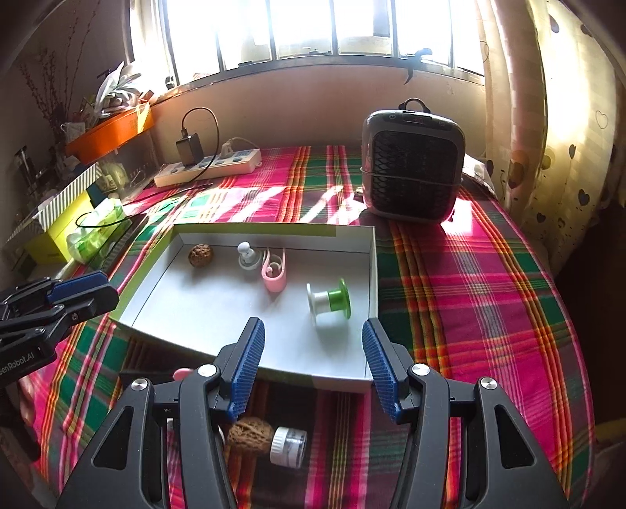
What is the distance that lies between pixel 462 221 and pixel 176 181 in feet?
1.807

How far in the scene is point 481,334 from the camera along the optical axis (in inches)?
6.73

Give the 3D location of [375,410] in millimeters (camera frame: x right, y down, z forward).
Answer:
(45, 105, 144)

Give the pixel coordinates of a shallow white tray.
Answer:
(370, 250)

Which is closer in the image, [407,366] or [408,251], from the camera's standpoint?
[407,366]

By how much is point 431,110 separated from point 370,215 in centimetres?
38.8

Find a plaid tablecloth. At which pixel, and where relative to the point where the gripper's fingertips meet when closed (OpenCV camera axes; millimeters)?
(470, 297), offset (156, -2, 70)

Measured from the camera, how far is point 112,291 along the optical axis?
0.402 feet

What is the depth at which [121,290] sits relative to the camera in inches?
9.65

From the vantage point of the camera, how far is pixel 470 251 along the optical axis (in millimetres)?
244

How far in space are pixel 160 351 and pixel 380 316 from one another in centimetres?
20.7

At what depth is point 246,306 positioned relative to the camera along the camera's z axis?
0.217 meters

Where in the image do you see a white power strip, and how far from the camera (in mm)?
[225, 167], 423 mm

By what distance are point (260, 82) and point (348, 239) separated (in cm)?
47.7

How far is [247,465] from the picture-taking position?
11.9cm

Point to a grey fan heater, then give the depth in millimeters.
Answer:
(412, 172), 231 millimeters

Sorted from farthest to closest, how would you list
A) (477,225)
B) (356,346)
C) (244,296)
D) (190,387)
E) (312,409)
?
1. (477,225)
2. (244,296)
3. (356,346)
4. (312,409)
5. (190,387)

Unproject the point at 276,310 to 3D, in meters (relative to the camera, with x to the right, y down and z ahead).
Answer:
(-0.031, 0.043, 0.212)

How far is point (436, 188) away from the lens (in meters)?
0.231

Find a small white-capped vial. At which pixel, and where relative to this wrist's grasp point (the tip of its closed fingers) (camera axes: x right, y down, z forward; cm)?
(289, 446), offset (-1.4, 7.2, -1.8)

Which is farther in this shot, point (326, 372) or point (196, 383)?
point (326, 372)

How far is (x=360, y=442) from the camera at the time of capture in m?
0.129
